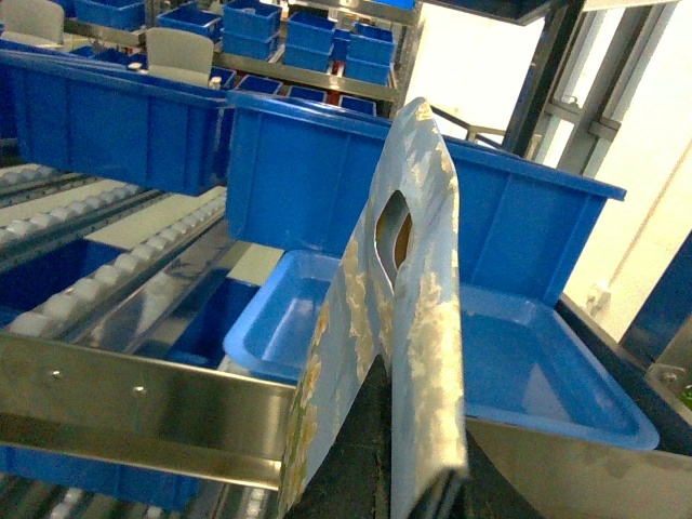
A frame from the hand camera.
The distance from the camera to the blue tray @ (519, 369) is 44.8 cm.
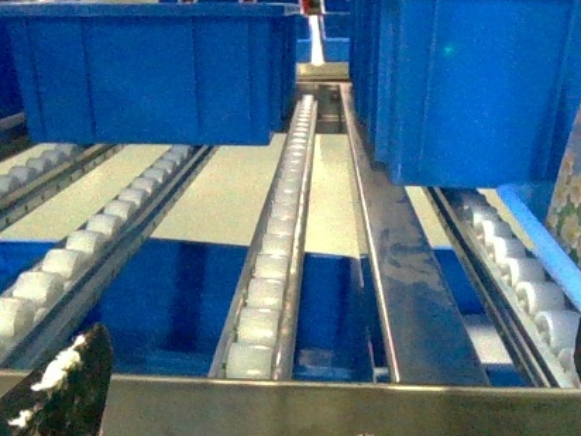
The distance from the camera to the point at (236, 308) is 34.7 cm.
